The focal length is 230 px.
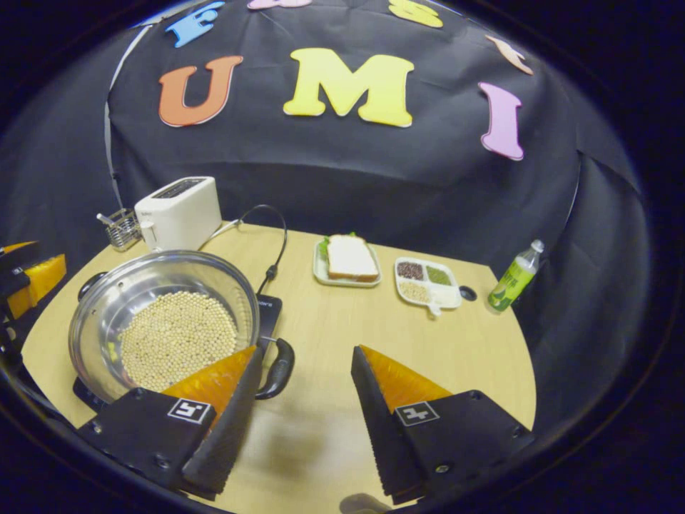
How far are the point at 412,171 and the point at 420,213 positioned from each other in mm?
155

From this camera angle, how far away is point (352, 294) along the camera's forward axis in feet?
1.537

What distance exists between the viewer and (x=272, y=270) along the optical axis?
459mm

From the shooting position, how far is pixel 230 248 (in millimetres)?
522

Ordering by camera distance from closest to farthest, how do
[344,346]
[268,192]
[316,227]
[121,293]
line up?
[121,293]
[344,346]
[268,192]
[316,227]

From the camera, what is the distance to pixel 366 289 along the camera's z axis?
48.7 centimetres

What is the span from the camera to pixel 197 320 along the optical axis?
0.823 feet

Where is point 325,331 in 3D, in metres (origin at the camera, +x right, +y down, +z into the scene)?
(-0.027, 0.146, 0.378)

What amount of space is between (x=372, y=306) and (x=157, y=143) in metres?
0.849

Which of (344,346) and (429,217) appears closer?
(344,346)

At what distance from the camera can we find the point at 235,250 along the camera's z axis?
0.517m

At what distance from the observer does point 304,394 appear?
10.32 inches

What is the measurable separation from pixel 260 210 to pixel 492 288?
74.8 centimetres

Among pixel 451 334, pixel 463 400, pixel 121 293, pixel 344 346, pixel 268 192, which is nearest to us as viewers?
pixel 463 400

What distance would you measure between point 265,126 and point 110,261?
59.5 cm

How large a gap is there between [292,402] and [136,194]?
0.915 metres

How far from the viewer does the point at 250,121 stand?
1.687ft

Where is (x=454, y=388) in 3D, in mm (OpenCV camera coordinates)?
(206, 250, 301)

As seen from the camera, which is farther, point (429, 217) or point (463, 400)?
point (429, 217)

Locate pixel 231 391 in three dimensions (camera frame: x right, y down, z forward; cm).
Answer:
(-4.9, 7.2, 8.1)

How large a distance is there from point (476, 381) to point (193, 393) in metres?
0.442

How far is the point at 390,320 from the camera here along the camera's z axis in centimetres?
42.3

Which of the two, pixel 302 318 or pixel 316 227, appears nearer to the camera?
pixel 302 318
